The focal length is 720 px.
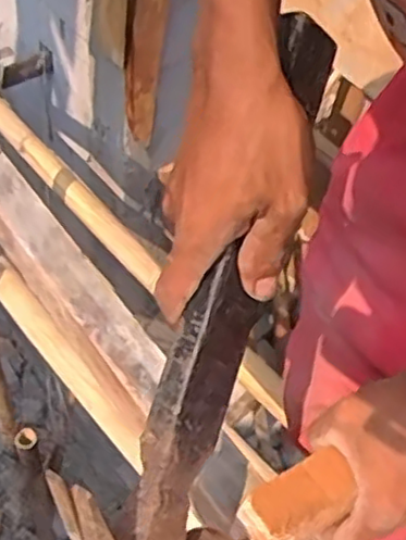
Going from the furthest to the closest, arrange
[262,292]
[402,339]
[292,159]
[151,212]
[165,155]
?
1. [151,212]
2. [165,155]
3. [402,339]
4. [262,292]
5. [292,159]

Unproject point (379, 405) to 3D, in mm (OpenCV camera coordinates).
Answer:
(107, 83, 452)

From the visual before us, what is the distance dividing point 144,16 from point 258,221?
125.9cm

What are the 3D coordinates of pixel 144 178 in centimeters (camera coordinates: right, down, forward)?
(-16.8, -26.2, 203.4)

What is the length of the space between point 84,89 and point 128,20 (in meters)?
0.40

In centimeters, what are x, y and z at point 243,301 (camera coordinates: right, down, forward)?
(2.1, 1.6, 37.4)

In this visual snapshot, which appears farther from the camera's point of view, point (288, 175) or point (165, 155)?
point (165, 155)

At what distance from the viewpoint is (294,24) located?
374 millimetres

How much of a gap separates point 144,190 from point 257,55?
1.74 meters

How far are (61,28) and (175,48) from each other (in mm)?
346

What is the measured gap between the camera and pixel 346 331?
0.59 meters

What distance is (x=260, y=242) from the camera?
0.35 metres

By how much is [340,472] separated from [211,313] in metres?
0.16

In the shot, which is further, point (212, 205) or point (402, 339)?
point (402, 339)

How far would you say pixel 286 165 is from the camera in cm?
33.3

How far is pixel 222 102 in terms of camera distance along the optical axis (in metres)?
0.33

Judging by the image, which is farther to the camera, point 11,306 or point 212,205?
point 11,306

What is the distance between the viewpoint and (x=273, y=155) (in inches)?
13.03

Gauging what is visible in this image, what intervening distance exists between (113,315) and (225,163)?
26.5 centimetres

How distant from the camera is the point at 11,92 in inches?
77.69

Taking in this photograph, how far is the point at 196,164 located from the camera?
345 mm

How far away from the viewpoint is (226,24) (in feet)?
1.08

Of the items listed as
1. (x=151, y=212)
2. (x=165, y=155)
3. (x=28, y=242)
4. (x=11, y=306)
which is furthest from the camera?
(x=151, y=212)
